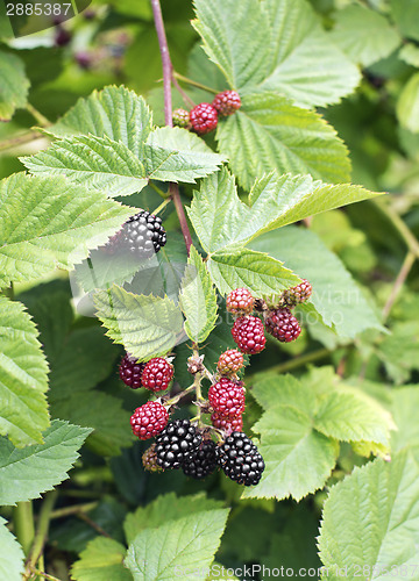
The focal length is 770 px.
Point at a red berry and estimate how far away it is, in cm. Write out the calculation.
Pixel: (227, 397)
Opposite edges: (217, 382), (239, 415)
Apparent span = sqrt((239 - 217)^2 + (415 - 382)^2) = 40 px
Actual span ≈ 1.5 cm
Distance from the camera = focal length * actual span / apparent span = 770 * 1.5 / 40 = 28.9 cm
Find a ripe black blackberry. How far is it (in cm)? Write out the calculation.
Pixel: (240, 459)
Opposite edges: (227, 438), (256, 483)
Apparent span = sqrt((256 - 227)^2 + (483 - 438)^2) = 54 px
Actual span ≈ 2.2 cm
Distance from the camera = focal length * actual span / apparent span = 770 * 2.2 / 54 = 31.4 cm
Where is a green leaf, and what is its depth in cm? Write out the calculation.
Pixel: (127, 160)
Opposite edges: (25, 163), (222, 158)
Apparent span = sqrt((222 - 25)^2 + (163 - 158)^2) = 197 px
Actual span ≈ 8.3 cm
Distance from the camera = focal length * actual span / apparent span = 770 * 8.3 / 197 = 32.4 cm
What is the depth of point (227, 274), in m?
0.319
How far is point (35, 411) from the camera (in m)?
0.288
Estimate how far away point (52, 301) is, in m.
0.441
